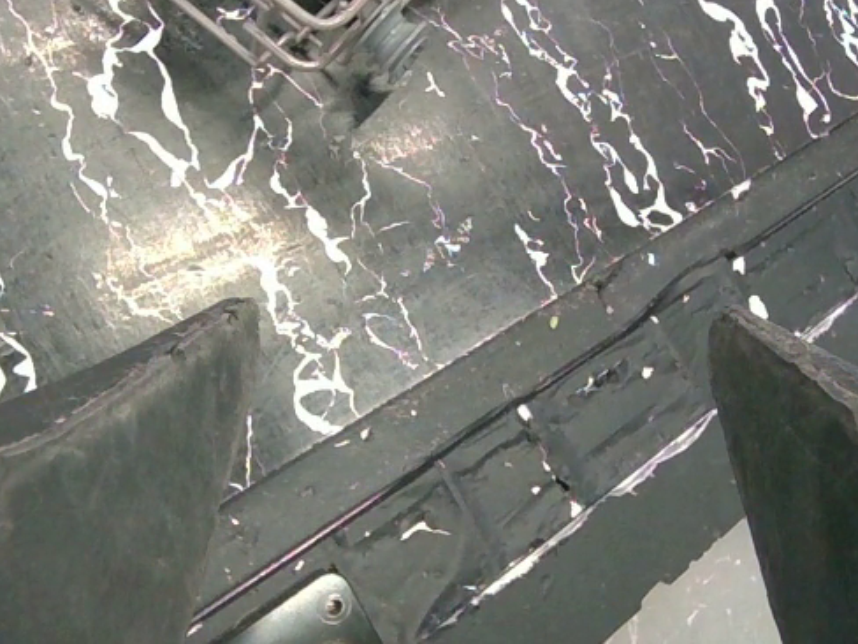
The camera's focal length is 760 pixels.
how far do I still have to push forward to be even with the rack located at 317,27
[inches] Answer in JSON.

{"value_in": 6.2}

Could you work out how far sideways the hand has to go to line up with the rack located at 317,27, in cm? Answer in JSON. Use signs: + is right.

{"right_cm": -6.3}

